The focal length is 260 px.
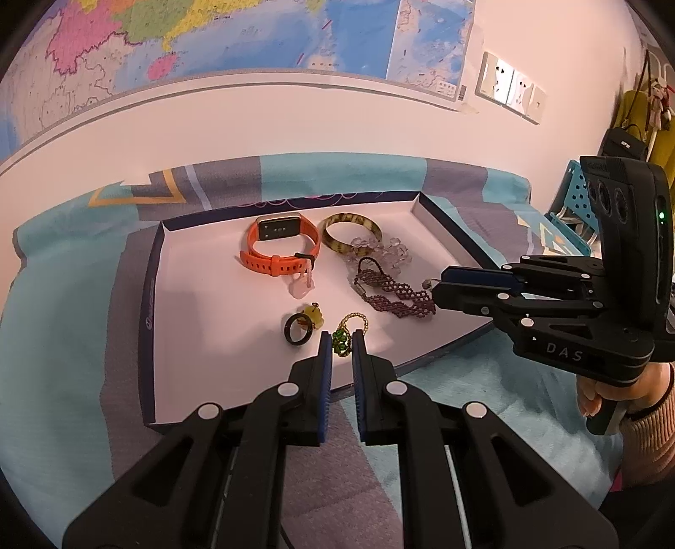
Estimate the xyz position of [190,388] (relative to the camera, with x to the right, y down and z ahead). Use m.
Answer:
(-0.095, 0.074, 0.133)

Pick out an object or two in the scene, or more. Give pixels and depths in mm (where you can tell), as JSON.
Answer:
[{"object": "pink ring", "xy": [302, 288]}, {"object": "pink sleeve", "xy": [648, 447]}, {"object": "orange watch", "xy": [279, 251]}, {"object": "black ring", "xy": [298, 330]}, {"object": "clear bead bracelet", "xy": [390, 251]}, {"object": "yellow charm", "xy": [315, 318], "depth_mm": 179}]

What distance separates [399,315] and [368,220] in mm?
118

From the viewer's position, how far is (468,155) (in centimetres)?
40.6

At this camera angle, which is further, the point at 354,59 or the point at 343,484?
the point at 354,59

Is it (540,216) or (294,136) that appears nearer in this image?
(294,136)

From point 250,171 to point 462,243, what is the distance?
25.7 centimetres

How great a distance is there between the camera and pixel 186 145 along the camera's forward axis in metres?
0.243

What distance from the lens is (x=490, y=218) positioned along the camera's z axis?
352 mm

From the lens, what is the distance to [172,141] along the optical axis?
23.1 cm

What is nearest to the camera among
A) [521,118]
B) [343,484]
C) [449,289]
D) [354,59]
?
[343,484]

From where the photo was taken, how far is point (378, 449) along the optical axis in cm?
12.9

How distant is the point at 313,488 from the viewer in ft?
0.351

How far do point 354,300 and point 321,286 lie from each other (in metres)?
0.029

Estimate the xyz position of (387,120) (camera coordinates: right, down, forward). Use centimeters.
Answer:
(6.8, -21.4, 31.7)

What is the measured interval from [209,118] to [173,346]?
0.246m

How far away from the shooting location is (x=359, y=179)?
343 mm

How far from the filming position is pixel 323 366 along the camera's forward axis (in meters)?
0.093
